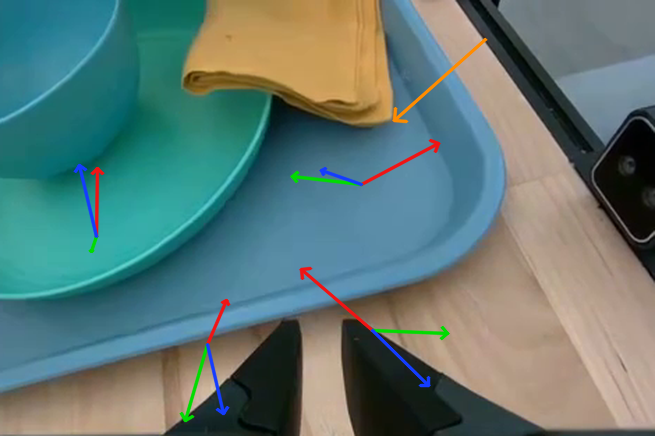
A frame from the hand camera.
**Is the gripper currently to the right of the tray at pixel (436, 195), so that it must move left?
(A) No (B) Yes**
A

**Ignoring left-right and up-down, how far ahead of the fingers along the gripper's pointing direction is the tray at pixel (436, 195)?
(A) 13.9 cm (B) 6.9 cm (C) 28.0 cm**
A

